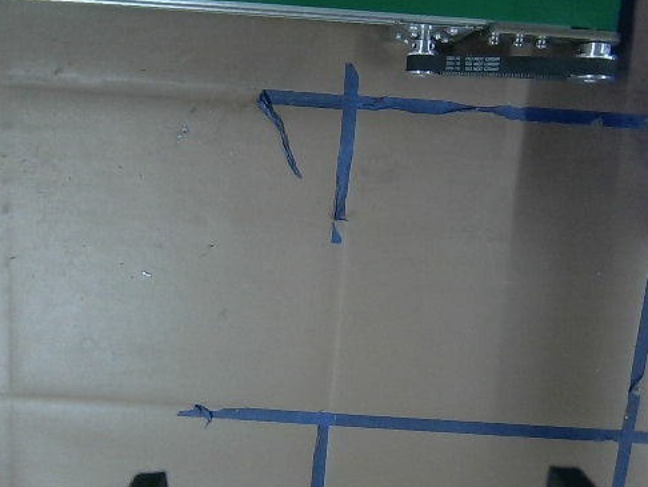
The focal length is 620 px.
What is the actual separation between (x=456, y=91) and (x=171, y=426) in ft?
1.085

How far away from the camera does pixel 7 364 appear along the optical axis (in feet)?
1.532

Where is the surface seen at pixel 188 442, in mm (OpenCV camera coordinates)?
(-106, 156, 480)

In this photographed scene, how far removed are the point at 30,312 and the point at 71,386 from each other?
6.4 cm

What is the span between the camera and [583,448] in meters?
0.490

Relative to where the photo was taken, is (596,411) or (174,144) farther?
(596,411)

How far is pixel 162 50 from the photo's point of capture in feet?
1.437

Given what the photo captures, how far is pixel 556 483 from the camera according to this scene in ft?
0.453

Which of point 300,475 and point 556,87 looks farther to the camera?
point 300,475

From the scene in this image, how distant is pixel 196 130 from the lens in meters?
0.447

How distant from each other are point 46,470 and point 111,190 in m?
0.229

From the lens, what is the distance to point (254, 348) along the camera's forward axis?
471mm

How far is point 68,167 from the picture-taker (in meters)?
0.448

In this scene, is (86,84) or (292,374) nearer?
(86,84)

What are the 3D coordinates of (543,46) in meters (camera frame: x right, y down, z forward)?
(0.132, -0.119, 0.380)

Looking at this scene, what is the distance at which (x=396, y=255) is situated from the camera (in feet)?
1.522

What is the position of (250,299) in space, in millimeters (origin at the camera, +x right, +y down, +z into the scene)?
(-56, 42, 465)

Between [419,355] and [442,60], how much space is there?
216 mm

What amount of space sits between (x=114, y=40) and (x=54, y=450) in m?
0.314

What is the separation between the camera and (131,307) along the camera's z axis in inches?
18.24

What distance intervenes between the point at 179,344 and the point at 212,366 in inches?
1.19
